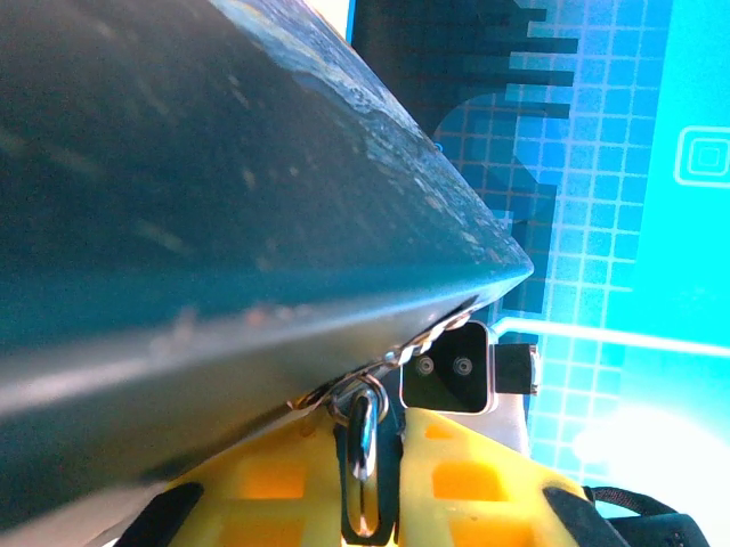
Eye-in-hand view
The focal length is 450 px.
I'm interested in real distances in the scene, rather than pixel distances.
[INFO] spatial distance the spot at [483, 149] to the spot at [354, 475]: 24 inches
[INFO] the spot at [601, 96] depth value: 23 inches
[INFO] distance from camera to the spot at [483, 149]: 24 inches
